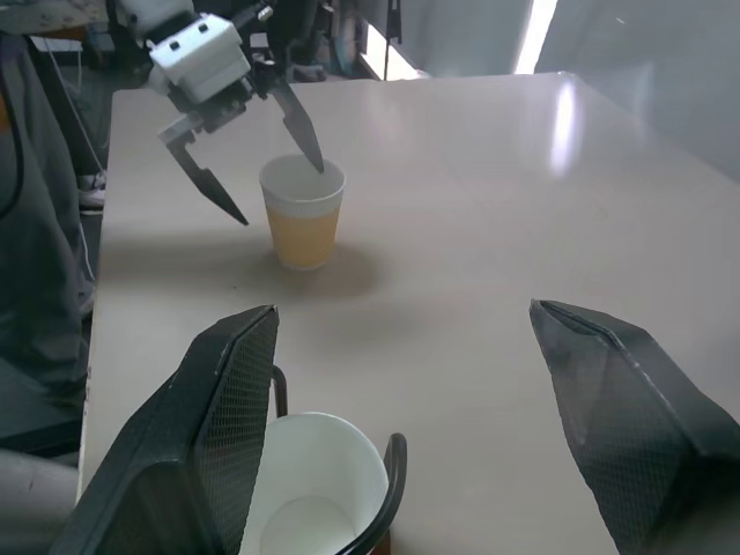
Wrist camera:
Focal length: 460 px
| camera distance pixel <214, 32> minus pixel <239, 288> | -15.0 cm |
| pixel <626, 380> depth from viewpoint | 6.9 cm |
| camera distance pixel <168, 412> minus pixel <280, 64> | -23.9 cm |
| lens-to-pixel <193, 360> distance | 7.3 cm |
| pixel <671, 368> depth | 6.8 cm |
